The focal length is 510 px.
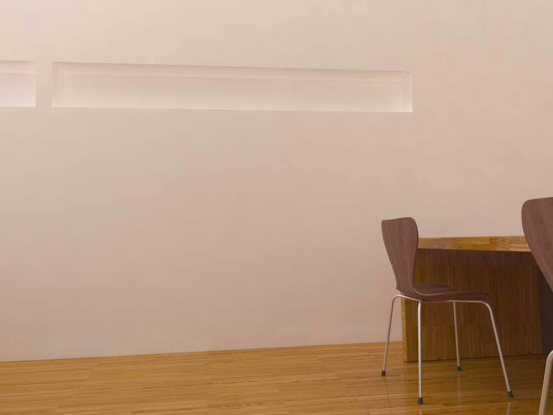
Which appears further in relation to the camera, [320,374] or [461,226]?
[461,226]

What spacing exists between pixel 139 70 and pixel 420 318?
2153 mm

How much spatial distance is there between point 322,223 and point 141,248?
1.05 m

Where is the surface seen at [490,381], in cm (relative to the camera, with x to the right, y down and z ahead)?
(90, 73, 215)

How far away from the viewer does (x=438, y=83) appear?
319 cm

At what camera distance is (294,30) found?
309 centimetres

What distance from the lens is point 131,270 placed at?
287 cm

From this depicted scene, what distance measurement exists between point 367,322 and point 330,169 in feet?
3.07

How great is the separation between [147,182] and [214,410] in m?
1.46

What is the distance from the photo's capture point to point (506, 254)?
2.62 m

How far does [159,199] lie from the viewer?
115 inches

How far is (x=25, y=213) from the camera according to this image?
2823 mm

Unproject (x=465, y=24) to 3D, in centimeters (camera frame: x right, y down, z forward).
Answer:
(120, -116, 324)

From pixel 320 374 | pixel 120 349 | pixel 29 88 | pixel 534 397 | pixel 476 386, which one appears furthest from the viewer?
pixel 29 88

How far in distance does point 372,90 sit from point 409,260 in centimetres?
166

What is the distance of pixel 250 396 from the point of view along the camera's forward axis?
2033 mm

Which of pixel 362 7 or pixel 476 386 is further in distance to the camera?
pixel 362 7

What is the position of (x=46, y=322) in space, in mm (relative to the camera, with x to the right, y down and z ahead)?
(-1245, 624, 2800)

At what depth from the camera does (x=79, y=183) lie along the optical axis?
2.87 metres

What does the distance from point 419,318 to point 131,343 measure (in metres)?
1.65

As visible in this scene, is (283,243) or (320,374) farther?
(283,243)

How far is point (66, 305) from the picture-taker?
9.25ft

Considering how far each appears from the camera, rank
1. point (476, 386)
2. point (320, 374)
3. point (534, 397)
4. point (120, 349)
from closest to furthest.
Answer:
point (534, 397), point (476, 386), point (320, 374), point (120, 349)
